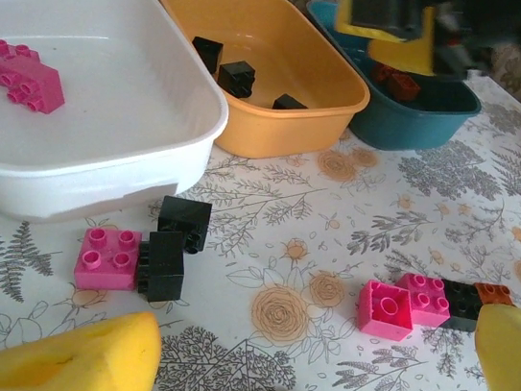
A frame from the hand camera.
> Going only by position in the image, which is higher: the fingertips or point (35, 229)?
point (35, 229)
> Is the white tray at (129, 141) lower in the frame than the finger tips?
no
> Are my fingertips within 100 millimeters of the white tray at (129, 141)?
no
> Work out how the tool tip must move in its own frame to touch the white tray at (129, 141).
151 millimeters left / 25 millimeters down / 221 millimeters forward
